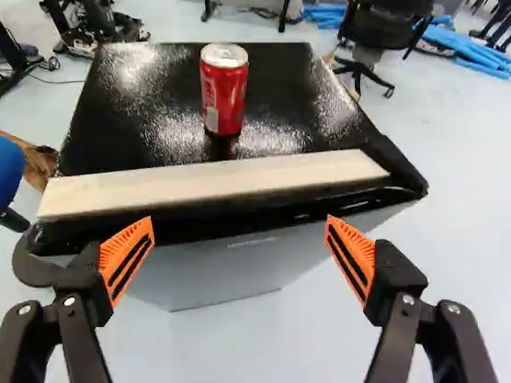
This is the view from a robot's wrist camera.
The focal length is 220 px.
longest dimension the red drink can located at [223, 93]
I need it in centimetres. 11.8 centimetres
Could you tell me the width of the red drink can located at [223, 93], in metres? 0.057 metres
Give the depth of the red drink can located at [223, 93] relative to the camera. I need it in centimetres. 27.5 centimetres
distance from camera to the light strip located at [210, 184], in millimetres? 275 millimetres
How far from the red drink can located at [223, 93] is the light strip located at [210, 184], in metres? 0.116 metres
